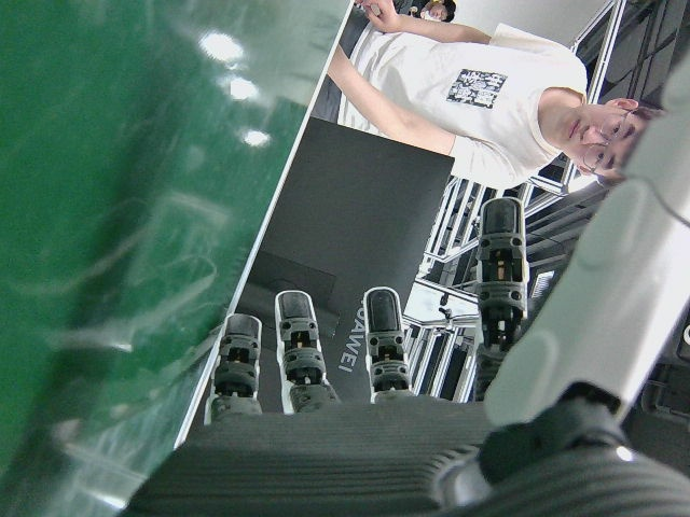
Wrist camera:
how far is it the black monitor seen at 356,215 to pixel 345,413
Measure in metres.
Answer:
0.603 metres
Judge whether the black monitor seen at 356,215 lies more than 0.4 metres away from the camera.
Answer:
yes
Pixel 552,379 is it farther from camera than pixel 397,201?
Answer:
no
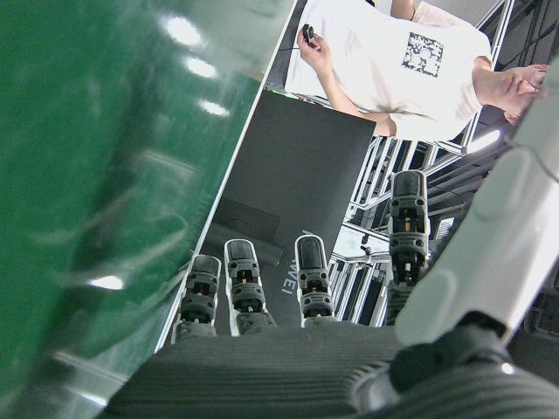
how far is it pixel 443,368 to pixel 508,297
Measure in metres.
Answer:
0.016 metres
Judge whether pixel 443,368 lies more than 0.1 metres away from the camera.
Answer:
no
